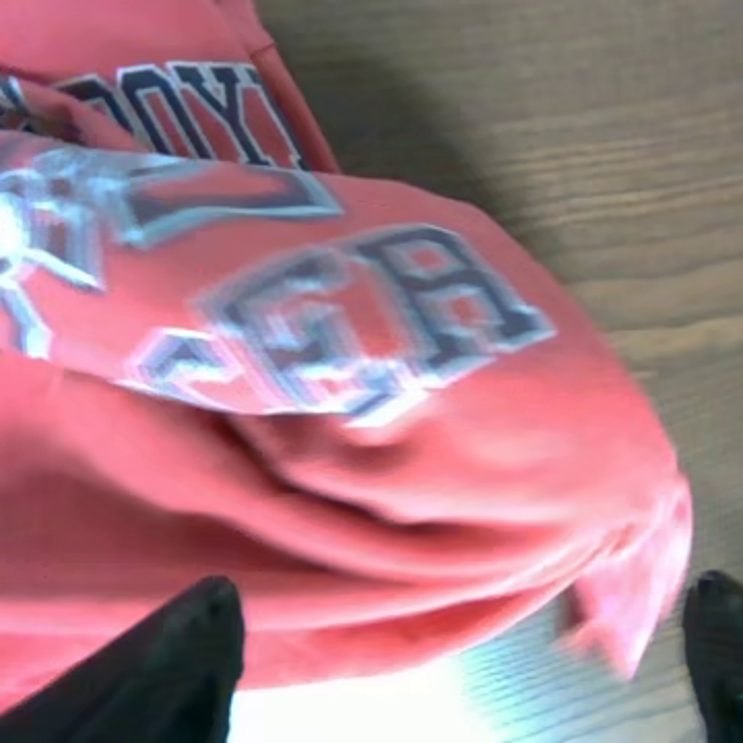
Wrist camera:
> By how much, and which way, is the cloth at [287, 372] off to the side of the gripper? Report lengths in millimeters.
Left 45 mm.
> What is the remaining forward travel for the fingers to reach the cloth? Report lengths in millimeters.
82 mm.
